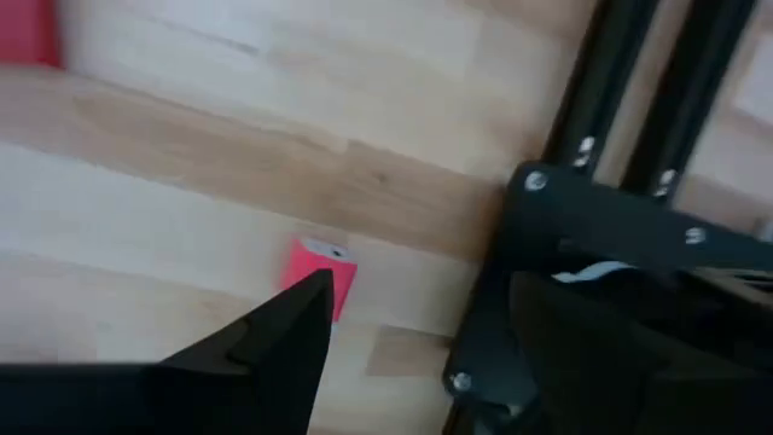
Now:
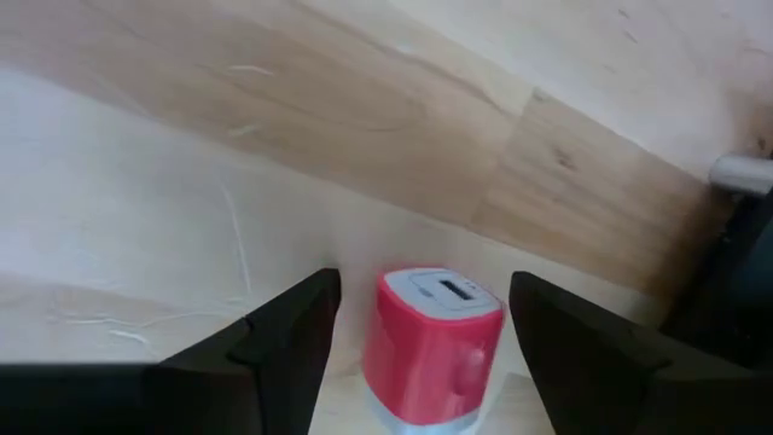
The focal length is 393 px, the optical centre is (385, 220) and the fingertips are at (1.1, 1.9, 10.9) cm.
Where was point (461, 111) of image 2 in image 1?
[307, 157]
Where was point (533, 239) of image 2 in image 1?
[376, 230]
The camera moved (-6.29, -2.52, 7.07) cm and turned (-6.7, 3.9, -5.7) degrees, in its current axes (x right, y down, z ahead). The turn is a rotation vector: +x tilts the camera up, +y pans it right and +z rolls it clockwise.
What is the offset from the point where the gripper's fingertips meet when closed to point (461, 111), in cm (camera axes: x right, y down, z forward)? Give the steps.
Same point in image 1: (307, 157)
Lens distortion: small
Corrected for the turn = (307, 157) rotated by (6.7, -3.9, 5.7) degrees = (286, 98)
Disparity in x = 286 - 461 = -175 px
Pixels from centre = 286 - 385 = -99 px
Depth = (focal length * move right - pixels from centre * move ahead) / disparity = (393 * (-6.29) - (-99) * 7.07) / (-175) = (-2471.97 - (-699.93)) / (-175) = -1772.04 / (-175) = 10.1 cm
Right of the camera = (x - centre x) * depth / focal length = (461 - 385) * 10.1 / 393 = 2.0 cm
Down from the camera = (y - centre y) * depth / focal length = (111 - 220) * 10.1 / 393 = -2.8 cm
Offset = (right, down, depth) - fingertips = (2.0, -2.8, 10.1) - (1.1, 1.9, 10.9) = (0.9, -4.7, -0.8) cm
Between the fingers? no
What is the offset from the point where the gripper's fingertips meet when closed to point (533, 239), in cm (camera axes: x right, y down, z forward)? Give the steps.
Same point in image 1: (376, 230)
Lens distortion: small
Corrected for the turn = (376, 230) rotated by (6.7, -3.9, 5.7) degrees = (350, 182)
Disparity in x = 350 - 533 = -183 px
Pixels from centre = 350 - 385 = -35 px
Depth = (focal length * move right - pixels from centre * move ahead) / disparity = (393 * (-6.29) - (-35) * 7.07) / (-183) = (-2471.97 - (-247.45)) / (-183) = -2224.52 / (-183) = 12.2 cm
Right of the camera = (x - centre x) * depth / focal length = (533 - 385) * 12.2 / 393 = 4.6 cm
Down from the camera = (y - centre y) * depth / focal length = (239 - 220) * 12.2 / 393 = 0.6 cm
Offset = (right, down, depth) - fingertips = (4.6, 0.6, 12.2) - (1.1, 1.9, 10.9) = (3.5, -1.3, 1.3) cm
Between the fingers? no
